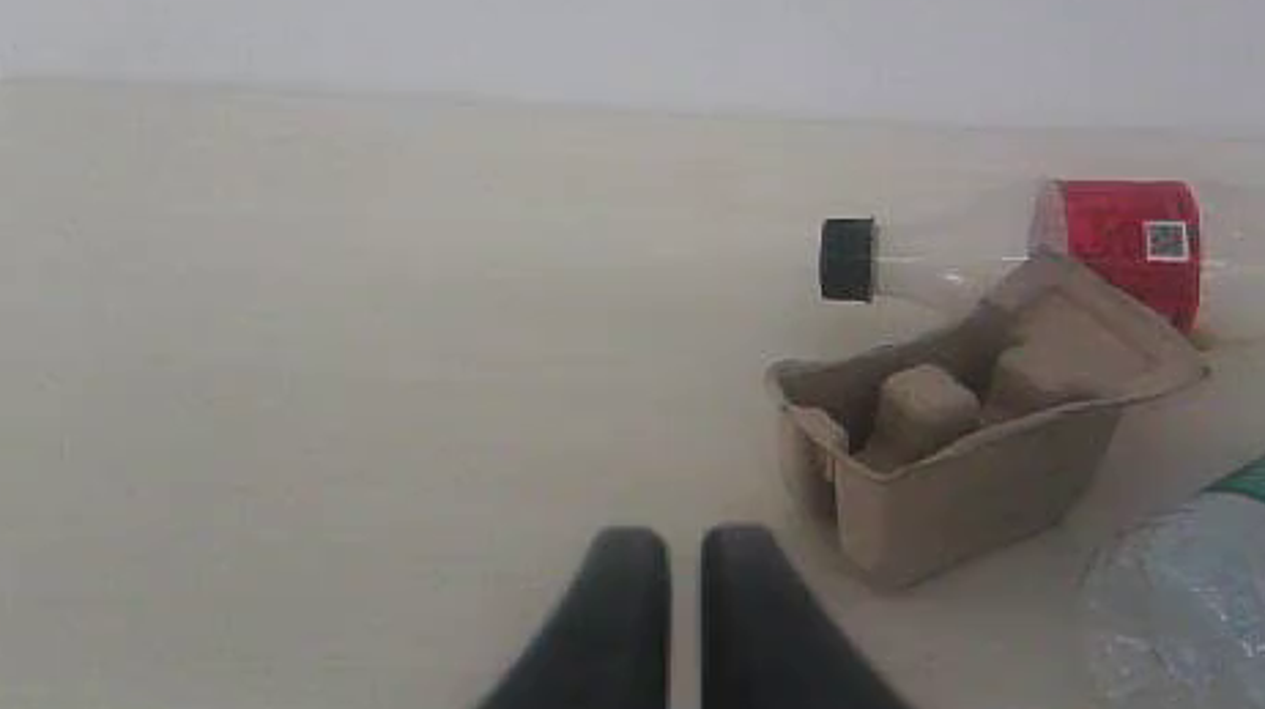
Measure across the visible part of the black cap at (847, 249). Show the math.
Physical size: about 3.1 cm
Endpoints: (847, 220), (847, 299)
Size in pixels = 299 - 220 = 79 px
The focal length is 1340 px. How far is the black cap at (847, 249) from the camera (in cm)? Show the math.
Distance from the camera = focal length * physical size / size in pixels = 1340 * 3.1 / 79 = 52.6 cm
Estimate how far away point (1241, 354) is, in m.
0.512
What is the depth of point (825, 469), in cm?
39.5
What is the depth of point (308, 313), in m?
0.532
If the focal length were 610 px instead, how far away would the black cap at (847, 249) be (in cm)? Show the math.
Distance from the camera = focal length * physical size / size in pixels = 610 * 3.1 / 79 = 23.9 cm
